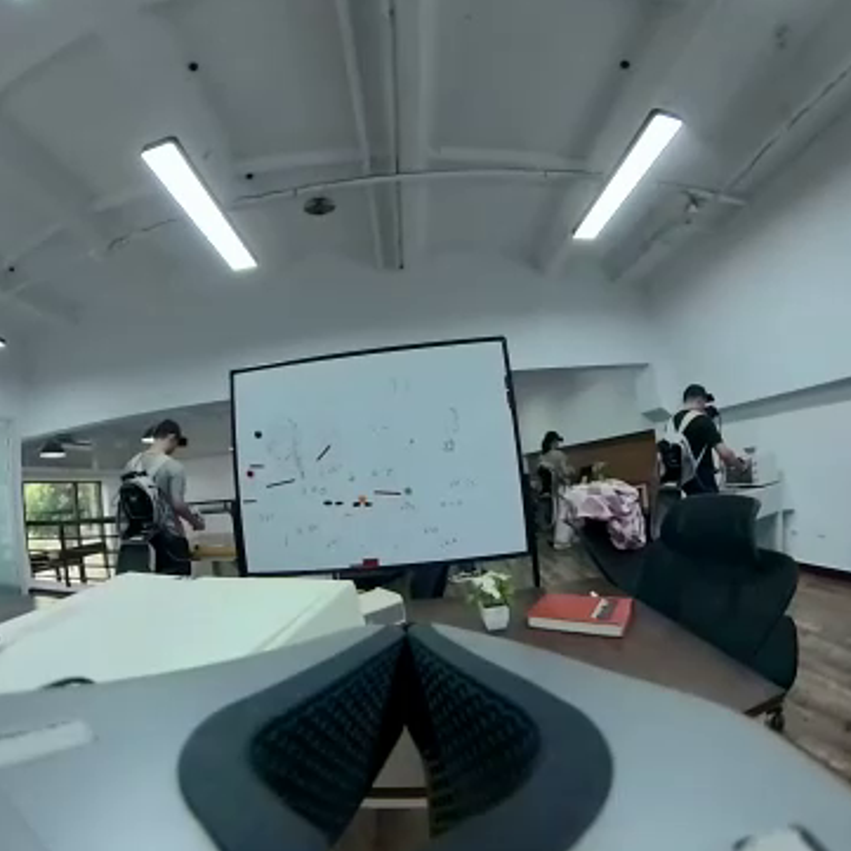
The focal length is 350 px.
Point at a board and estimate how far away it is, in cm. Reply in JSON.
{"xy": [375, 456], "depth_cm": 144.3}
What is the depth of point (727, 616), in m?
0.617
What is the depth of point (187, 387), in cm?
345.2
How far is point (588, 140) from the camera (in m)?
2.074
